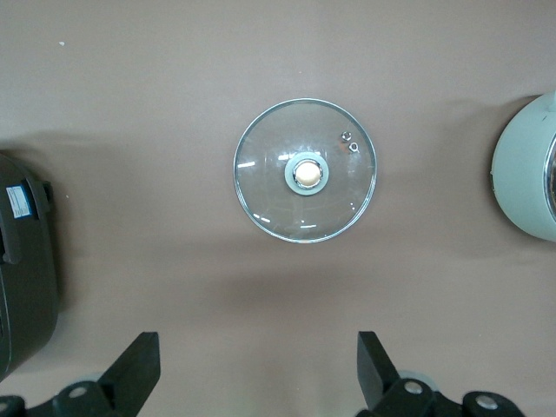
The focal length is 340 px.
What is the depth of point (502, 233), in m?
0.58
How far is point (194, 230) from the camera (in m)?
0.58
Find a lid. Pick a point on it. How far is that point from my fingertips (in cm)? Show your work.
Where the fingertips would meet: at (259, 339), depth ≈ 16.4 cm
Lid: at (306, 160), depth ≈ 51.5 cm
Ahead = object depth − fingertip depth = 51.5 − 16.4 = 35.1 cm
Right of the fingertips ≈ 4.9 cm
Down from the fingertips ≈ -14.2 cm
Distance = √(ahead² + right² + down²) = √(35.1² + 4.9² + (-14.2)²) = 38.2 cm
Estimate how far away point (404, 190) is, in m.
0.57
